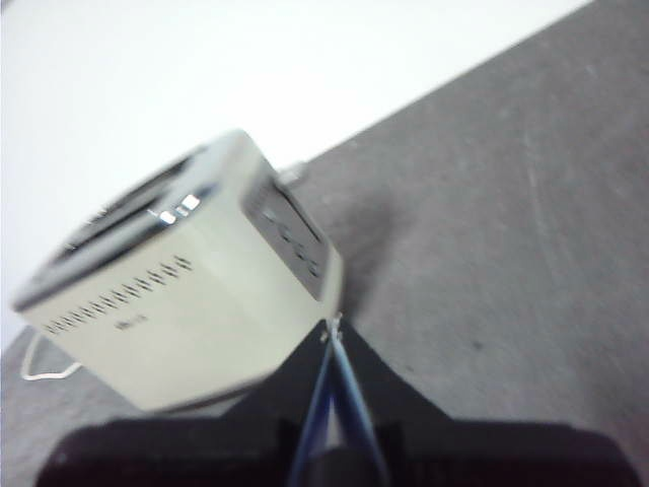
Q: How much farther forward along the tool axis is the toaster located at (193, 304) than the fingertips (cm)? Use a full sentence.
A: The gripper's remaining advance to be level with the toaster located at (193, 304) is 20 centimetres.
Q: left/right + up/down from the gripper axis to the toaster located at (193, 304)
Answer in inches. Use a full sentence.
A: To center the toaster located at (193, 304) on the tool axis, the gripper moves 4 inches to the left and 4 inches down.
